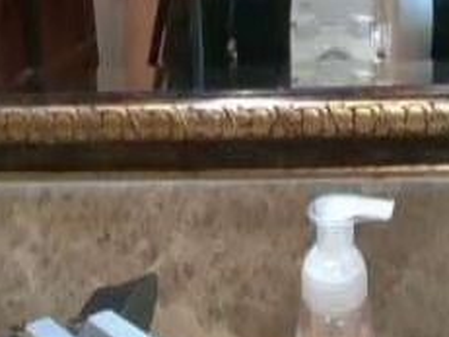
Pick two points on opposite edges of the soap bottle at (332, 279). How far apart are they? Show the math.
Actual size ≈ 4.1 cm
Edge pixels: (301, 276), (367, 284)
Apparent size = √((367 − 301)² + (284 − 276)²) = 66 px
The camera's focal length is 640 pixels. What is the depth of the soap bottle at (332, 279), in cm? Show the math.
Depth = focal length × actual size / apparent size = 640 × 4.1 / 66 = 39.8 cm
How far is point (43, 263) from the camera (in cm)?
52.8
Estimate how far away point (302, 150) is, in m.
0.49
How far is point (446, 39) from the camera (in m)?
1.02
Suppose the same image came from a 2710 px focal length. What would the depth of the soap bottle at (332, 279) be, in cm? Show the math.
Depth = focal length × actual size / apparent size = 2710 × 4.1 / 66 = 168.3 cm
